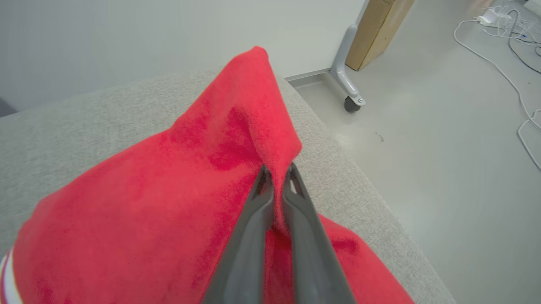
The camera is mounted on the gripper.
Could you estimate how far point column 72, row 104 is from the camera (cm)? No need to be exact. around 23 cm
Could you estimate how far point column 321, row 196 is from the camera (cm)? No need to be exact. around 19 cm
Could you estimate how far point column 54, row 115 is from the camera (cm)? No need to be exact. around 21 cm
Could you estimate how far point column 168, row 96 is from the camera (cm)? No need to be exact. around 25 cm
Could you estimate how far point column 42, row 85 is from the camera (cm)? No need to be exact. around 41 cm
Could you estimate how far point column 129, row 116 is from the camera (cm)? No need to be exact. around 22 cm
